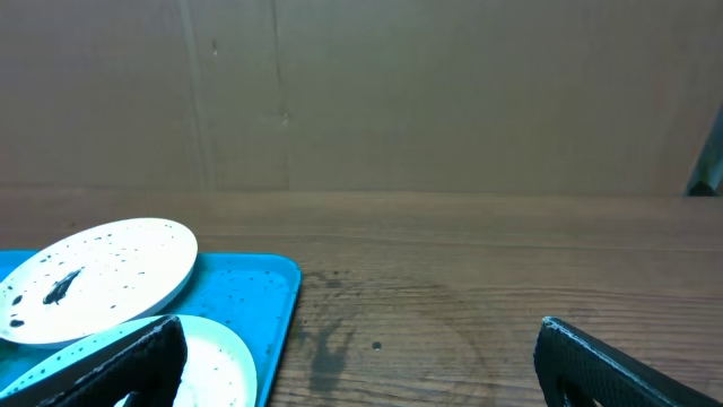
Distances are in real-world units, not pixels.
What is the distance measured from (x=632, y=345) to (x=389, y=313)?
0.215 metres

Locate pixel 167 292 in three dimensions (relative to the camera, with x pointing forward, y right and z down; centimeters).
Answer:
(34.7, -18.1, 8.6)

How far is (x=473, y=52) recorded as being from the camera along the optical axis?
532mm

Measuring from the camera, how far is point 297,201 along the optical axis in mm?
601

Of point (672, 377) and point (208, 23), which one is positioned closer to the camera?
point (672, 377)

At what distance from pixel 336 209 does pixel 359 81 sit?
200mm

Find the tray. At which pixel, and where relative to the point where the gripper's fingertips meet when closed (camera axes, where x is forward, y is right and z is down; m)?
(260,295), offset (0.289, -0.103, 0.063)

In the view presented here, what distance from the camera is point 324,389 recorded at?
11.30 inches

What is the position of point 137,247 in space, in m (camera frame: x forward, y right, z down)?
(0.442, -0.268, 0.055)

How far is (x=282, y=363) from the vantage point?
31.0cm

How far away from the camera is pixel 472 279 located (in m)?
0.407

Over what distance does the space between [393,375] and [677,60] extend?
0.581 m

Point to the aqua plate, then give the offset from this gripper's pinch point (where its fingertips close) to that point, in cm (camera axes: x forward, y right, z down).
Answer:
[215,356], offset (21.2, -12.0, 9.5)

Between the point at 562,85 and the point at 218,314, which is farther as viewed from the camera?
the point at 562,85

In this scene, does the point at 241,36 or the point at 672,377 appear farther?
the point at 241,36

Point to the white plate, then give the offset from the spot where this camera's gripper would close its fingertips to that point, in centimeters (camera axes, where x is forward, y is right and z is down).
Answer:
(96,277), offset (30.2, -28.6, 4.8)

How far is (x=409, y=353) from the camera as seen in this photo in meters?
0.318

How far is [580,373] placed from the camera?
0.251 ft

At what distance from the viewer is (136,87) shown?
599 millimetres

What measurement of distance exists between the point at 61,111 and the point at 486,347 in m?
0.752
